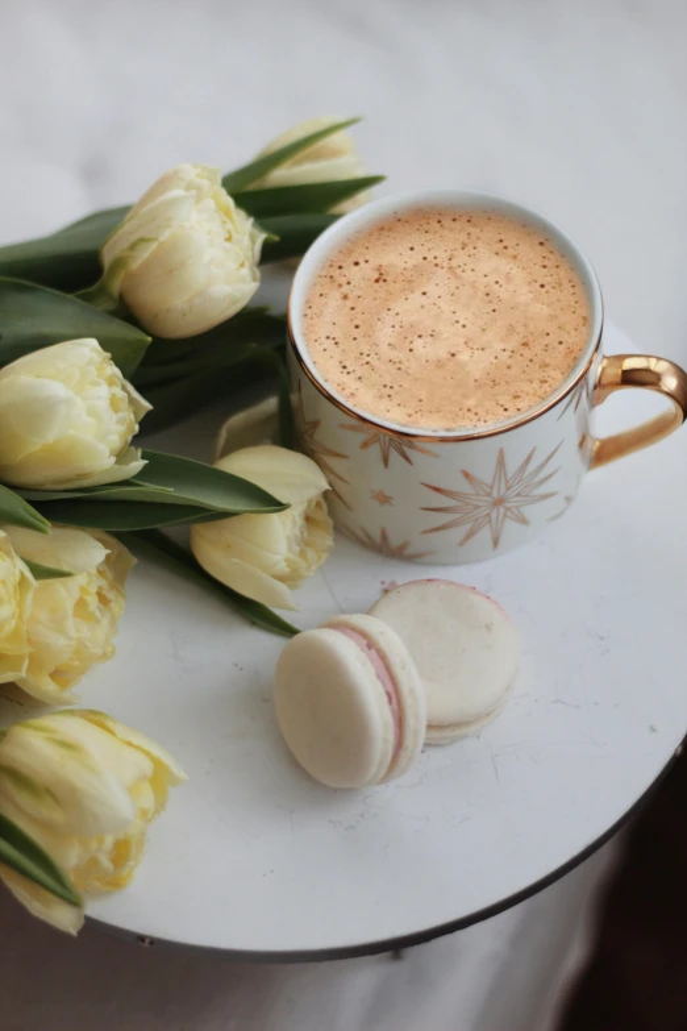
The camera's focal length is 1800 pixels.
**Question:** Estimate the real-world distance between the cream tulip @ [183, 254] and the macaron shell @ [402, 685]. Report lengths in inches. Just the number.
**Answer:** 5

**Question:** Would the cream tulip @ [183, 254] make it through a 0.94 inches-wide passage? True or false?
**Answer:** False.

**Question:** The white macaron @ [350, 702] less wide than 3.4 inches? True or false?
**Answer:** True.

**Question:** What's the distance between the white macaron @ [350, 702] and the green tulip leaf @ [157, 498] (inches)? Just the number.
**Answer:** 3

**Question:** i need the depth for the green tulip leaf @ [157, 498]
Report lengths in inches. Just the number.
**Answer:** 19

